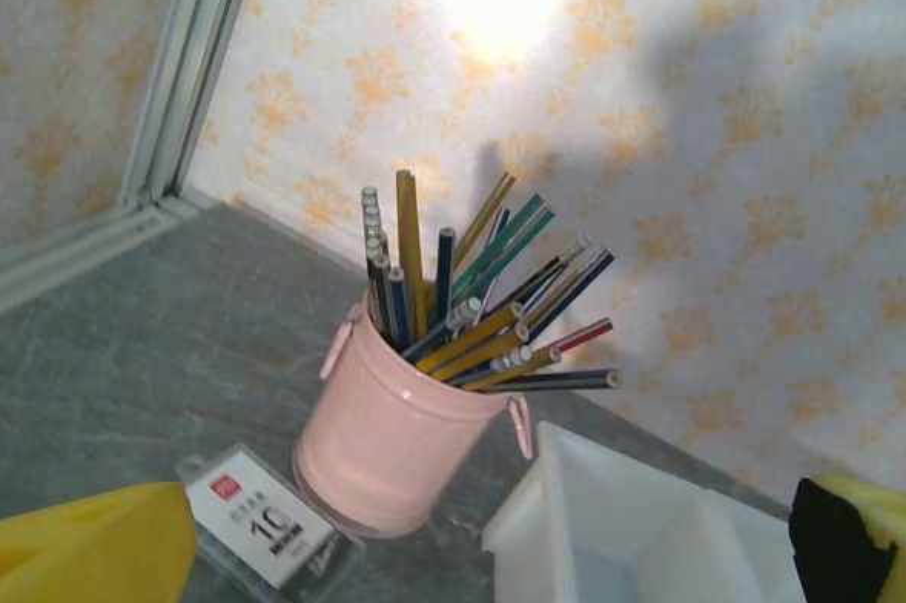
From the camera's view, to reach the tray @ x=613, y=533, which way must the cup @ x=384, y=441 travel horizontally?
right

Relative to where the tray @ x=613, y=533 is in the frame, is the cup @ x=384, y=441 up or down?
up

